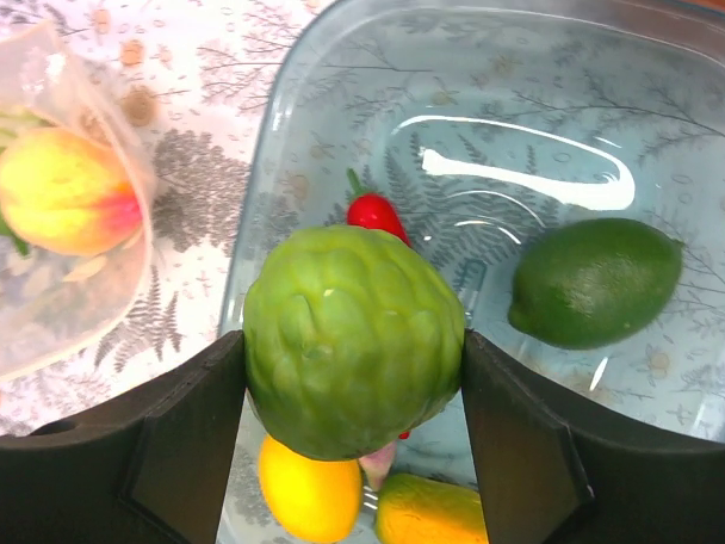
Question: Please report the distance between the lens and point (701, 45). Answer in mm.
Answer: 253 mm.

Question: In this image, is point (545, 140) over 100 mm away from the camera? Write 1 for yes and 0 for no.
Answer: 1

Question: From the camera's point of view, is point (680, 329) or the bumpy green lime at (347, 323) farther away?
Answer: Point (680, 329).

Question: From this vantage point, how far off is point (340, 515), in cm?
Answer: 28.6 cm.

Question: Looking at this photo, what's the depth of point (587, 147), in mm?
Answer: 278 mm.

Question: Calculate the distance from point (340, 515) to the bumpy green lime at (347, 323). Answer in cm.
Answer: 21.6 cm.

